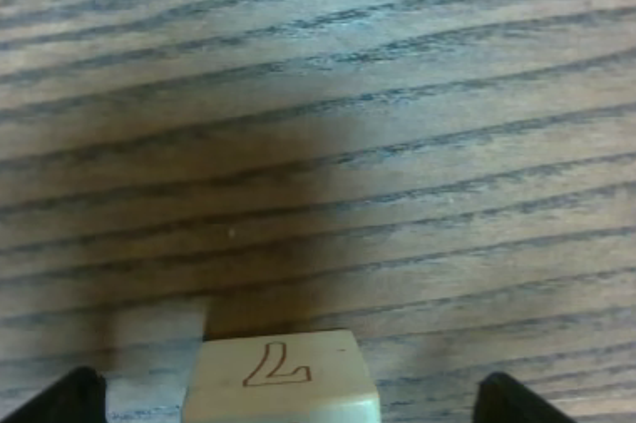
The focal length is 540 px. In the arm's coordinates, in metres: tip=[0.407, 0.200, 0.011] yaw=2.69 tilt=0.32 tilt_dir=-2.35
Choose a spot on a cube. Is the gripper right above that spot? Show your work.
Cube: pixel (282, 405)
Spot straight below the gripper: (303, 400)
Error right in the picture ≈ -0.005 m
Error up in the picture ≈ 0.005 m
Picture right, in the arm's axes = (cos(yaw), sin(yaw)) = (cos(2.69), sin(2.69)) = (-0.900, 0.436)
Picture up, in the arm's axes = (-sin(yaw), cos(yaw)) = (-0.436, -0.900)
Move = error right · picture right + error up · picture up = -0.005 · (-0.900, 0.436) + 0.005 · (-0.436, -0.900) = (0.002, -0.007) m
Goal = tip + move = (0.407, 0.200) + (0.002, -0.007) = (0.409, 0.193) m
Distance to move = √(0.002² + (-0.007)²) = 0.007 m
Lined up (within 0.02 m)? 0.007 < 0.02, so yes
